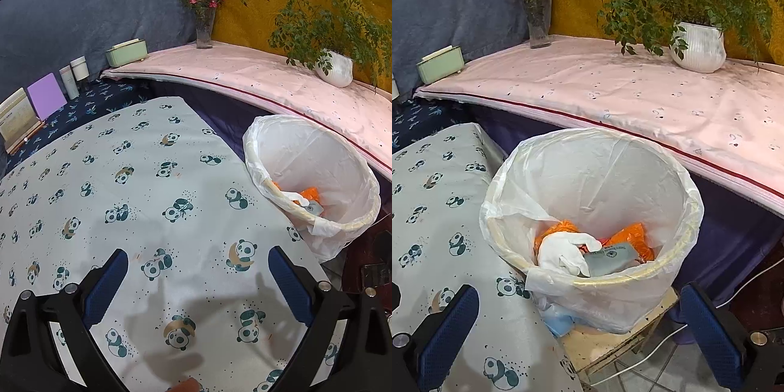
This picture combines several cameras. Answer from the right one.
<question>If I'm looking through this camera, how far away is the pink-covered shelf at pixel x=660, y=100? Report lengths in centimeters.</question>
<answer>approximately 41.6 cm</answer>
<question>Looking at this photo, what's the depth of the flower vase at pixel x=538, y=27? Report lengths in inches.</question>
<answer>approximately 37.3 in</answer>
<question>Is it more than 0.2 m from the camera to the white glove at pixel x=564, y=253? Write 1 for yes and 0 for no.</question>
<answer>1</answer>
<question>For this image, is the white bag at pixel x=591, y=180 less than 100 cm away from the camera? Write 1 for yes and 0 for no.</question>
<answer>1</answer>
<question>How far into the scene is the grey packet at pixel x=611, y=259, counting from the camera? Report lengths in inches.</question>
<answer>approximately 13.4 in</answer>
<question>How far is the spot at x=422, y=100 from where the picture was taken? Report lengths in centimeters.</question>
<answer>approximately 88.8 cm</answer>
